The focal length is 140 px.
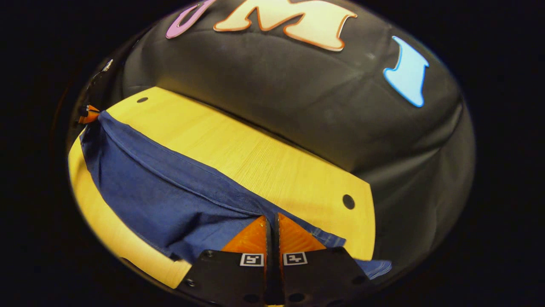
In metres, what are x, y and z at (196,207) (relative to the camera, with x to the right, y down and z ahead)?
(-0.121, 0.091, 0.179)

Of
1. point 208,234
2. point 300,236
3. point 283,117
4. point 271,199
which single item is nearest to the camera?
point 300,236

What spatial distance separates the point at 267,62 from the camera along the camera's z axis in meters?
0.265

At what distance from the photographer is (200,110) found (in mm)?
374

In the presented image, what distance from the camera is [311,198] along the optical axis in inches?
11.66

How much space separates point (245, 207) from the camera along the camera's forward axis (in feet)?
0.693

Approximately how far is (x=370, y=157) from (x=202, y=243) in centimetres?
50.3

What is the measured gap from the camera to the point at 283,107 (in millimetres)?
345

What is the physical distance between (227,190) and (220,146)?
13.6 cm

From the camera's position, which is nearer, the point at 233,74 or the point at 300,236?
the point at 300,236

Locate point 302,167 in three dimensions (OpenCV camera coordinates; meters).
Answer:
(0.080, 0.033, 0.360)

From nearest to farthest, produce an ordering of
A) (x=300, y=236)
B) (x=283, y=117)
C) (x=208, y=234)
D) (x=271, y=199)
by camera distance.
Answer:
(x=300, y=236), (x=208, y=234), (x=271, y=199), (x=283, y=117)

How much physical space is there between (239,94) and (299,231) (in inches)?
15.28

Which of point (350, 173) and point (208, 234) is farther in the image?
point (350, 173)

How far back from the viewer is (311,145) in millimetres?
402

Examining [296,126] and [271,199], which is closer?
[271,199]

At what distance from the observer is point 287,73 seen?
0.277 m

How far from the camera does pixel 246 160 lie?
1.022 ft

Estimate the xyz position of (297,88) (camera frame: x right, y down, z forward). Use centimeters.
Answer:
(6.1, -19.4, 30.2)

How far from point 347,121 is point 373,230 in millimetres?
379

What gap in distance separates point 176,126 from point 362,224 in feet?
1.941

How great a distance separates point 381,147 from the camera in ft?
1.086

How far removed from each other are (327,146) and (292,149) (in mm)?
110
